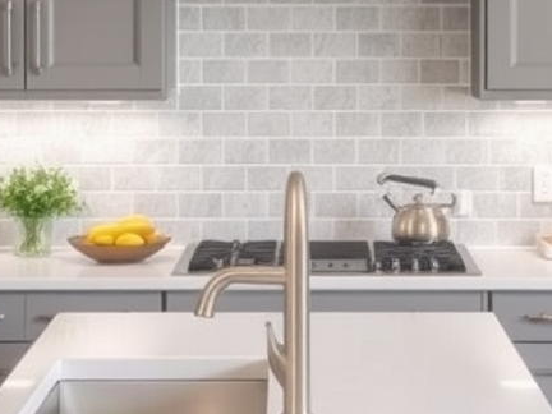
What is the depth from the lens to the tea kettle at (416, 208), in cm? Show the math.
Edge pixels: (381, 196), (456, 196)
Physical size parallel to the image plane ≈ 21.2 cm
Size in the image = 456 - 381 = 75 px
Focal length ≈ 1660 px
Depth = focal length × physical size / size in the image = 1660 × 21.2 / 75 = 469.2 cm
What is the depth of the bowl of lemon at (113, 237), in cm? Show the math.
Edge pixels: (79, 253), (162, 232)
Physical size parallel to the image plane ≈ 23.2 cm
Size in the image = √((162 - 79)² + (253 - 232)²) = 86 px
Depth = focal length × physical size / size in the image = 1660 × 23.2 / 86 = 447.8 cm
